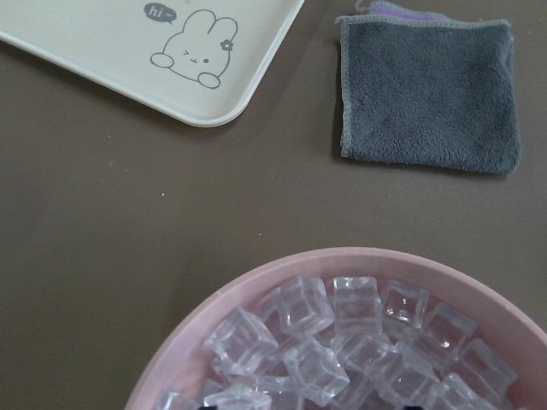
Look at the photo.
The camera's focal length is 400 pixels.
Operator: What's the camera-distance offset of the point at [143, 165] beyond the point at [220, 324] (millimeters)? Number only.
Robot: 99
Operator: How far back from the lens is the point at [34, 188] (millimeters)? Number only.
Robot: 287
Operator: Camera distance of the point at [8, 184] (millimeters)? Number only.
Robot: 288
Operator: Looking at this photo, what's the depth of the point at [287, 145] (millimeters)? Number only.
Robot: 291
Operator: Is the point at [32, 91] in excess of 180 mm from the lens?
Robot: yes
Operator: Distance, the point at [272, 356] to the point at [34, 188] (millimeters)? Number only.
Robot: 213
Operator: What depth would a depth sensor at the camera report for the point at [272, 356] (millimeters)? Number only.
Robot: 200
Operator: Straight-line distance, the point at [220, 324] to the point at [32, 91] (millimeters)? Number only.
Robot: 248
